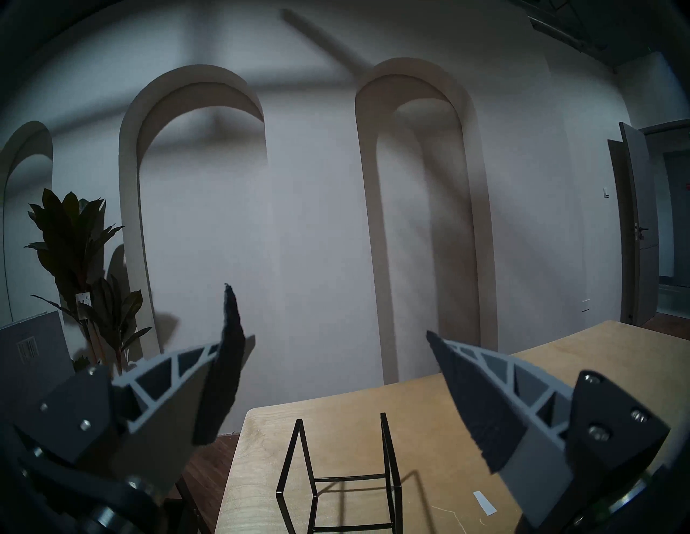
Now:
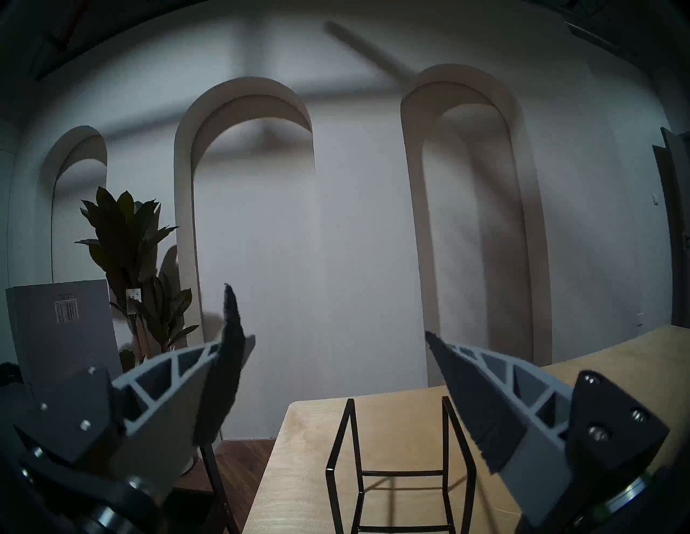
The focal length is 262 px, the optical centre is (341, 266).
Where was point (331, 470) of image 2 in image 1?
[280, 492]
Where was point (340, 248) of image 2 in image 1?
[295, 244]
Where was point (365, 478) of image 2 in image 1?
[317, 484]
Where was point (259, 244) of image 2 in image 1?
[211, 240]
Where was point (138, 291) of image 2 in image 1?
[88, 295]
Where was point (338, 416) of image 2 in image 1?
[294, 421]
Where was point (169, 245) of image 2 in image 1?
[115, 245]
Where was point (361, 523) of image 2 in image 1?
[316, 525]
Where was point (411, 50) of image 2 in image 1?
[368, 42]
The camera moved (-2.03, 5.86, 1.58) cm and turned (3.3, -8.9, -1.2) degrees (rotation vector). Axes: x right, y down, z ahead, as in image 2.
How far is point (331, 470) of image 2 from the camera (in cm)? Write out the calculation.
Same point in image 1: (280, 492)
Lens distortion: too large to triangulate
Depth ≈ 19.0 cm
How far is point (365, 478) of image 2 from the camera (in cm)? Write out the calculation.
Same point in image 1: (317, 484)
Lens distortion: too large to triangulate
Depth ≈ 33.0 cm
